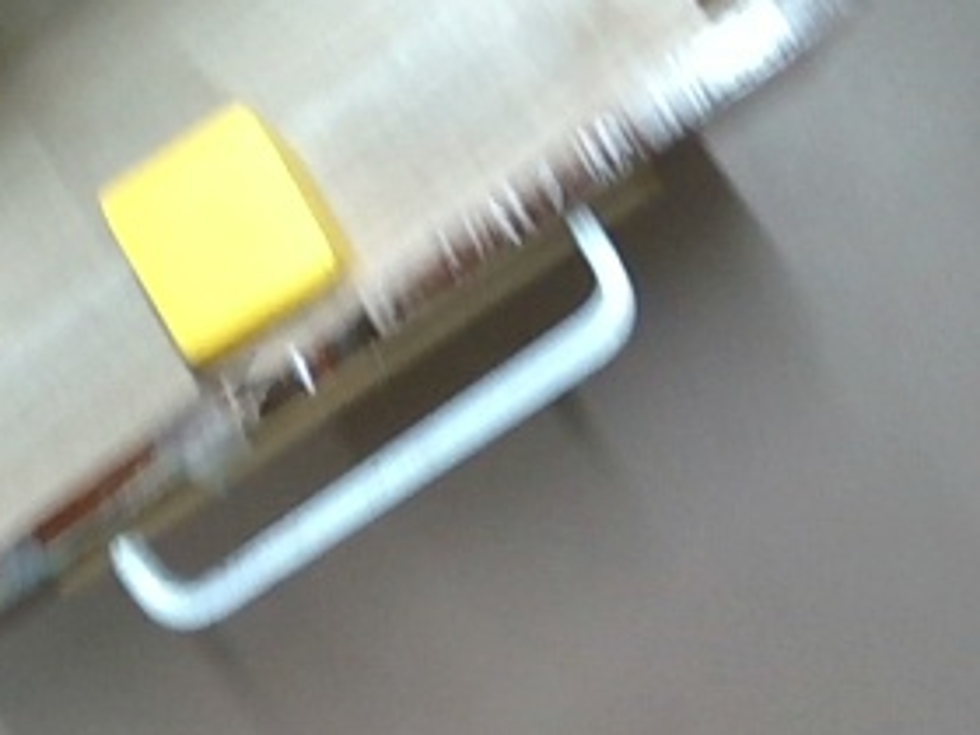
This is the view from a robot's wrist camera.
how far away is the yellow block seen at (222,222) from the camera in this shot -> About 0.365 m.
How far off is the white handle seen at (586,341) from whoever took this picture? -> About 0.362 m.
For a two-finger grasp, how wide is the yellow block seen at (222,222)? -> About 0.054 m.
